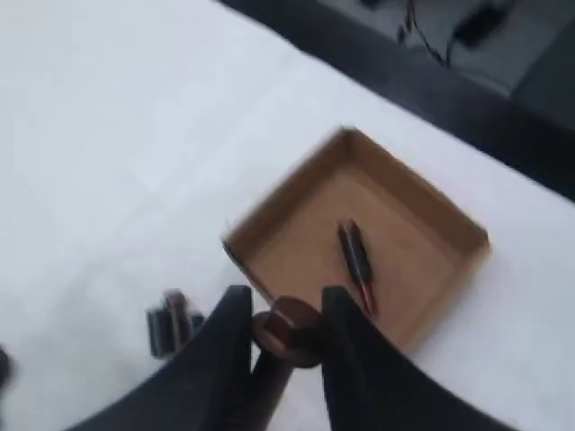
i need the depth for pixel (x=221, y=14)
Roughly 506mm from the viewpoint.
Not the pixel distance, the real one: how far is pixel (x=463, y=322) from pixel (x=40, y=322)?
My estimate is 356mm.
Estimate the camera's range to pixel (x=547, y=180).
About 407mm.
